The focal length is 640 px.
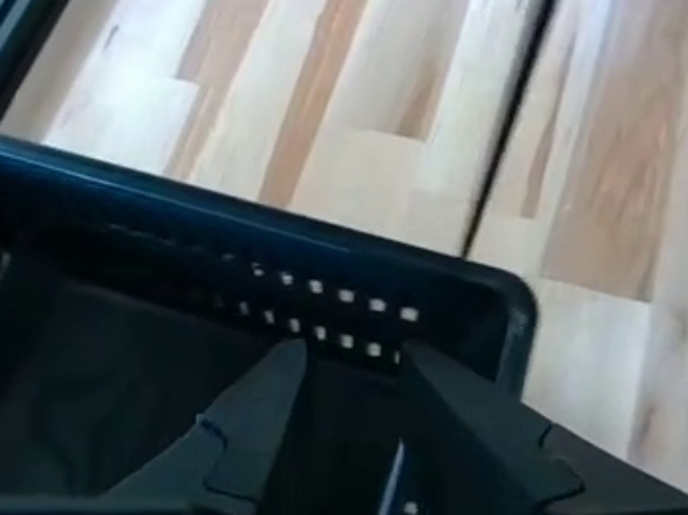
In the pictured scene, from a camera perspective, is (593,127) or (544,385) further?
(593,127)

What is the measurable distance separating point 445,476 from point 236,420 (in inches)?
1.07

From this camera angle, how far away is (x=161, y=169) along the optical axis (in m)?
0.26

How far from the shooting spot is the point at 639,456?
0.21 m

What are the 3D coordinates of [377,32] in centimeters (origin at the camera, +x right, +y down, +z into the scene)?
(1.4, -9.7, 27.9)

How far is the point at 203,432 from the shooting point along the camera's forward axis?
0.07m

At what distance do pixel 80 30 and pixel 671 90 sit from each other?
0.26 meters

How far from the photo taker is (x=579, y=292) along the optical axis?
0.751 feet

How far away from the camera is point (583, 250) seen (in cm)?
23.5

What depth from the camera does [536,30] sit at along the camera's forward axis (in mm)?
274

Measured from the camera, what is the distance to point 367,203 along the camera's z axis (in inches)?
9.73

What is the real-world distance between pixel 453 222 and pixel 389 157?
3.7 cm

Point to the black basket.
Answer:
(163, 214)

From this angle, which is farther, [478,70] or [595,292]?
[478,70]

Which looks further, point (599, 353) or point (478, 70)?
point (478, 70)

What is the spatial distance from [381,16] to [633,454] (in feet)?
0.65

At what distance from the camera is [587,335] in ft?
0.73

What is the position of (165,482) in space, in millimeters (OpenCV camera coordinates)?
(-17, 21, 60)
